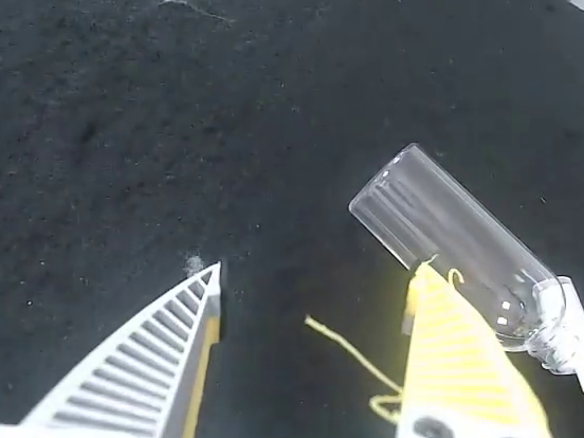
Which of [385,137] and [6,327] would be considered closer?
[6,327]

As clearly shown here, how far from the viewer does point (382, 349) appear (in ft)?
0.659

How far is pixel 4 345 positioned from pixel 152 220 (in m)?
0.067

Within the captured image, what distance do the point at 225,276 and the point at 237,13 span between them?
0.153 m

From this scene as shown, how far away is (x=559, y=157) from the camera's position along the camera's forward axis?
0.288 meters

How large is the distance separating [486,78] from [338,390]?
0.708ft

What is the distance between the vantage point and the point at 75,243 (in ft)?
0.599

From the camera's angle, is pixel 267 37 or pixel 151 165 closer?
pixel 151 165

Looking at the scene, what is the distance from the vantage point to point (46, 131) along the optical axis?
7.87 inches

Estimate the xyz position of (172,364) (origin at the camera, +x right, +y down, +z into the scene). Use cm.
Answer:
(-2.4, 2.9, 9.7)

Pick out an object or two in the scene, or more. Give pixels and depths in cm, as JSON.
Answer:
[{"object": "bare black worktop", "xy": [112, 122], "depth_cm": 21.0}]

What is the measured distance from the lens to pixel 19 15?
22.3 cm

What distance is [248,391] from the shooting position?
17.8 cm

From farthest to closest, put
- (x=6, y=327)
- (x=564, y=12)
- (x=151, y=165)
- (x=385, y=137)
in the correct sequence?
(x=564, y=12), (x=385, y=137), (x=151, y=165), (x=6, y=327)

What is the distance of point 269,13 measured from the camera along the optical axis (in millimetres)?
270

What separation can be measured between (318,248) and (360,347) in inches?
1.77

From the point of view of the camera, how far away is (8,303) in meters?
0.167

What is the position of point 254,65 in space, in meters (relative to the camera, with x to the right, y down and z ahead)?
(-0.020, -0.080, 0.249)
